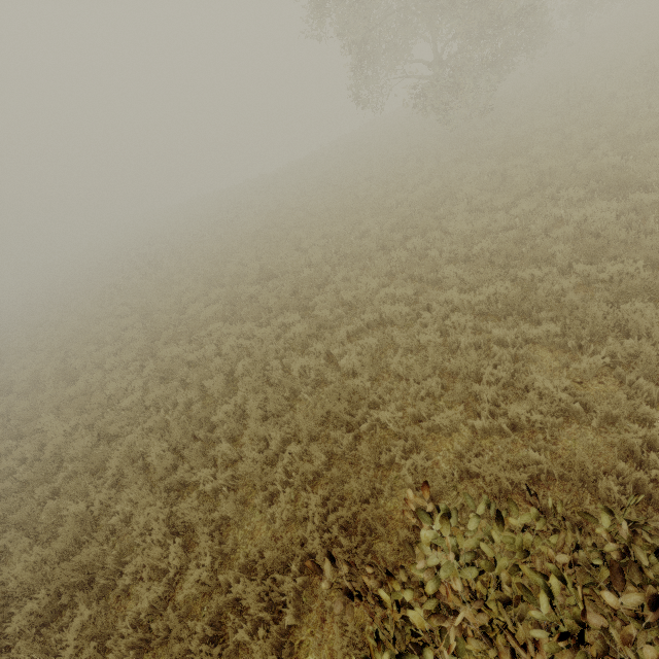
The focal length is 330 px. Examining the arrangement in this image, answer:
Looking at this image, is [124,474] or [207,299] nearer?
[124,474]

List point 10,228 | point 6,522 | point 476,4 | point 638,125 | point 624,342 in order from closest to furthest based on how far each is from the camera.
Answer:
1. point 624,342
2. point 6,522
3. point 638,125
4. point 476,4
5. point 10,228

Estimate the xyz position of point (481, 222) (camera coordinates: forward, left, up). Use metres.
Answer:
(9.09, -4.19, 2.94)

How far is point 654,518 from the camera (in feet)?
11.2

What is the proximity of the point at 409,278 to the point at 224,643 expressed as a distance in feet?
27.1

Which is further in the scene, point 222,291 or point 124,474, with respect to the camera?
point 222,291

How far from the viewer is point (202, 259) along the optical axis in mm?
18406

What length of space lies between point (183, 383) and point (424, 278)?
7.31m

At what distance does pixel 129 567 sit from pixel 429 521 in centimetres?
592

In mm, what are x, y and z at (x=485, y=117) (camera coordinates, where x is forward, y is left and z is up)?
(16984, -8041, 10907)

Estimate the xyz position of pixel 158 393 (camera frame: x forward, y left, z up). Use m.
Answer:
(8.71, 4.53, -1.70)

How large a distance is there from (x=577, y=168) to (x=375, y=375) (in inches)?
347

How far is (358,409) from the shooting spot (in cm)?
612

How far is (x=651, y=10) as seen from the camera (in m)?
21.5

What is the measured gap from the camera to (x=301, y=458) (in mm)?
5961

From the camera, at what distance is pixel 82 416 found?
31.5 ft

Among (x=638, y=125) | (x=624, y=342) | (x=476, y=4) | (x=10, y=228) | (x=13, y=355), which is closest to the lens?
(x=624, y=342)

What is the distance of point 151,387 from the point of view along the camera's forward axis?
32.0 feet

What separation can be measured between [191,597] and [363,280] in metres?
7.38

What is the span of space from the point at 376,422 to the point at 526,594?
439cm

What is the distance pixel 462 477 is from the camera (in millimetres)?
4695

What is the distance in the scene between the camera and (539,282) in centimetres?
684

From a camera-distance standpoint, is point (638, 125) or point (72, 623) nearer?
point (72, 623)
